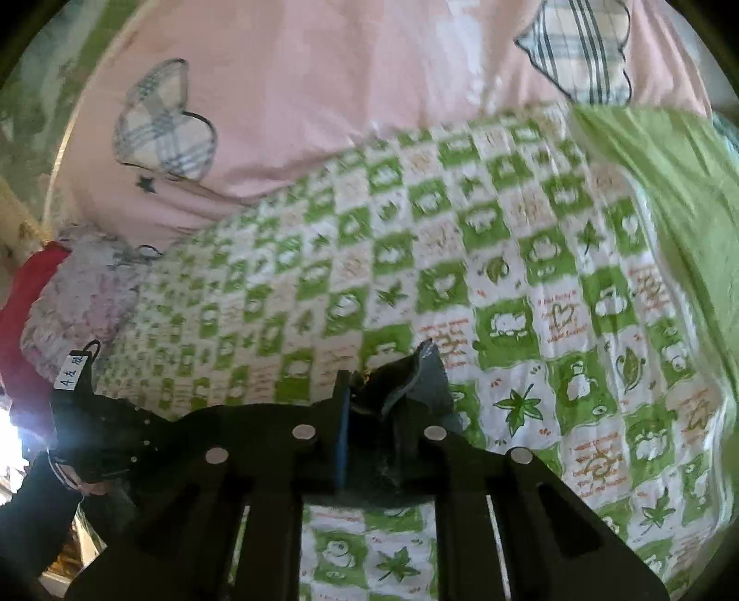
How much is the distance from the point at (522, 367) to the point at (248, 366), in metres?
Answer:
It's about 0.236 metres.
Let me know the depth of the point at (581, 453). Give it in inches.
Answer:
It's about 4.1 inches away.
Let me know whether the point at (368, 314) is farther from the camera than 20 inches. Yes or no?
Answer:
no
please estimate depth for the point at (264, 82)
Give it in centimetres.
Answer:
23.5 centimetres, roughly.
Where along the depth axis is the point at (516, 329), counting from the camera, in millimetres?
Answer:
Roughly 159 millimetres.
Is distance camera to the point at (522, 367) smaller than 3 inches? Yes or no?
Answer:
no
